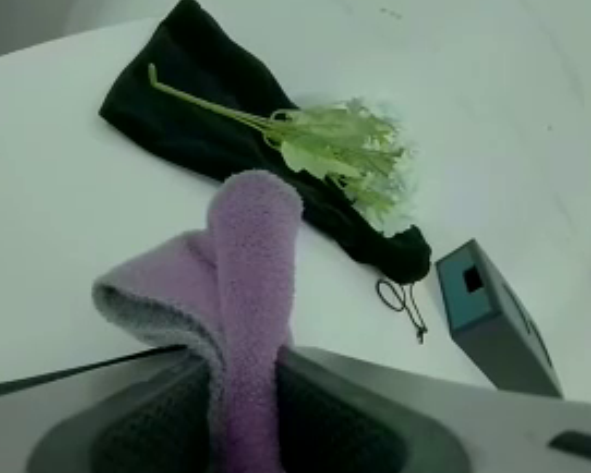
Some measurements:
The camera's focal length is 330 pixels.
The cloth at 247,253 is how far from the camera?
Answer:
109 millimetres.
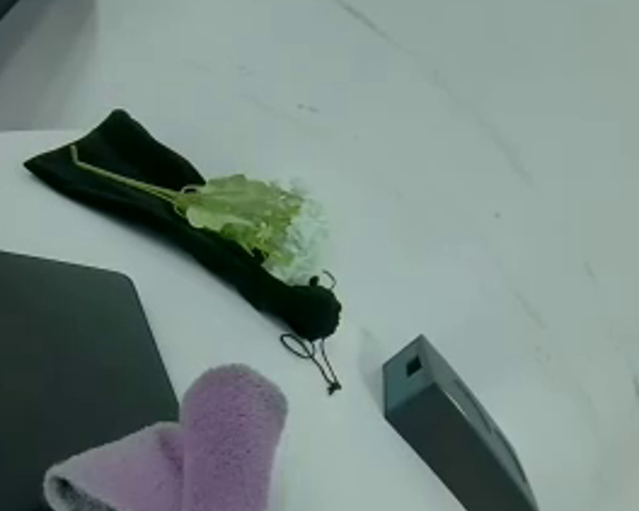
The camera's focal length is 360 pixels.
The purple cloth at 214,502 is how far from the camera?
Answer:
78 millimetres.
